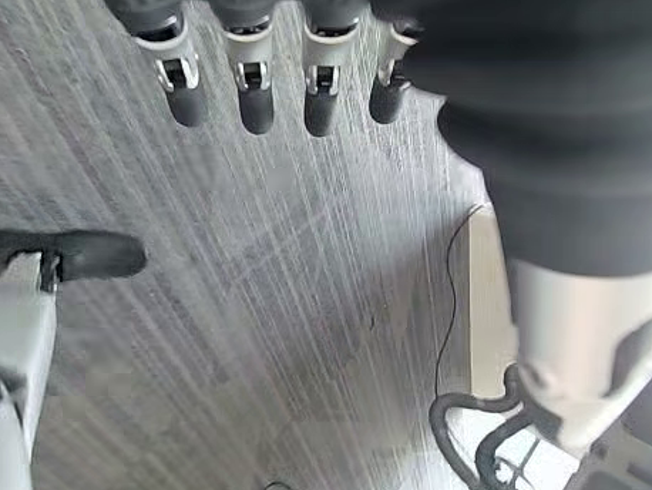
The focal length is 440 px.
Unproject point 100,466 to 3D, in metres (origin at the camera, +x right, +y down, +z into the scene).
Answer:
(-0.403, 0.394, 0.793)

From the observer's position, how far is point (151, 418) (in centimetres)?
83.3

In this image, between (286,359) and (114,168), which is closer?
(114,168)

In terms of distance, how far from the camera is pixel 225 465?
40.40 inches

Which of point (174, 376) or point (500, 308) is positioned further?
point (500, 308)

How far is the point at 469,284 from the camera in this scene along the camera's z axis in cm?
166.3

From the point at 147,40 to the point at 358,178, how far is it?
0.923 meters

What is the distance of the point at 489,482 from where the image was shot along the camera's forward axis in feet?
3.451

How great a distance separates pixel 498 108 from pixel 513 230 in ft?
0.056

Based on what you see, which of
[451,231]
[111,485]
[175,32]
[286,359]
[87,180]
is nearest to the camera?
[175,32]

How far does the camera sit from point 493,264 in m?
1.521

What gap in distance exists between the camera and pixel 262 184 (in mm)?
826

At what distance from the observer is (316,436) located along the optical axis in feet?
4.134

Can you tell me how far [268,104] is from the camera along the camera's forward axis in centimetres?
18.1

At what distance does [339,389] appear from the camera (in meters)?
1.266

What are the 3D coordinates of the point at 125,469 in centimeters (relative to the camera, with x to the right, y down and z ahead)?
(-37.6, 41.9, 83.3)

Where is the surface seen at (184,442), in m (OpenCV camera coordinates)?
(-0.292, 0.404, 0.913)

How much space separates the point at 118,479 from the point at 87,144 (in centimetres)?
62.3

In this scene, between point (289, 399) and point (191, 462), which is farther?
point (289, 399)

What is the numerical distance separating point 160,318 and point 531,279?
0.788 metres

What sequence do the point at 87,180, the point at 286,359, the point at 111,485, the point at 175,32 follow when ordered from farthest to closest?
the point at 286,359 > the point at 111,485 > the point at 87,180 > the point at 175,32

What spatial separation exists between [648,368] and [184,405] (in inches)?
36.47

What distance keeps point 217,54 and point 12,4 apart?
264 millimetres
